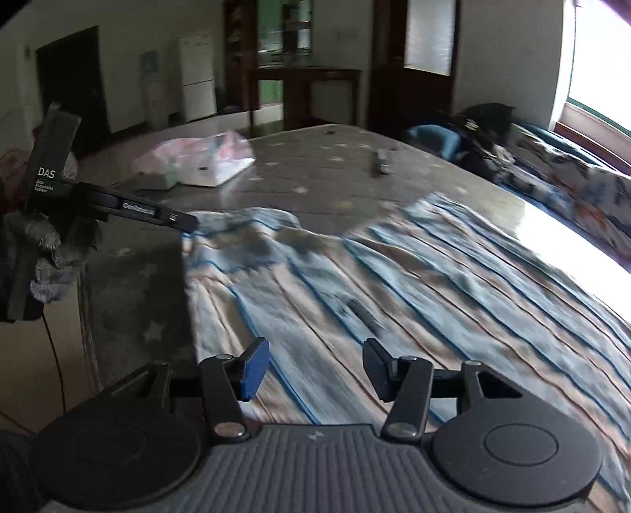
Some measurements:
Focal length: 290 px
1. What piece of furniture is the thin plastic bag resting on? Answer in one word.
Table
2. What distance is the point at (x=346, y=25) from the camera at? [feet] Number only.
6.7
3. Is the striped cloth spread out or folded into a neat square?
The striped cloth is spread out, with some wrinkles.
4. The spot seen at (x=414, y=284) — depth? [feet] Number only.
0.9
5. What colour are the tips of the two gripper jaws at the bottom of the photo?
The tips of the gripper jaws are blue.
6. The point at (x=235, y=26): less than 5 feet from camera?
no
7. What's the range from the camera to the point at (x=285, y=150)? [feet] Number only.
1.9
